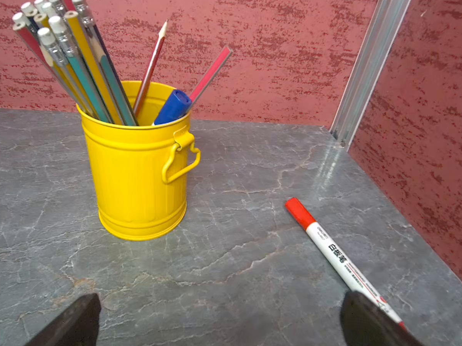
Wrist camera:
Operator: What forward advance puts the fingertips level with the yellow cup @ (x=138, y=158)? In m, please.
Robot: Close to 0.117 m.
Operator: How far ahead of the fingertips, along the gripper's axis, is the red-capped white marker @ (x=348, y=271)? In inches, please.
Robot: Around 4.1 in forward.
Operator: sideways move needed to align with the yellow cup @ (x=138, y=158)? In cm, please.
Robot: About 6.2 cm to the left.
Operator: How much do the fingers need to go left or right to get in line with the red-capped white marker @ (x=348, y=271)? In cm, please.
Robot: Best guess: 11.7 cm to the right.
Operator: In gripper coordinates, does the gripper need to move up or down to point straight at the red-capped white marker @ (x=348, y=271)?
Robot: Move the gripper down.
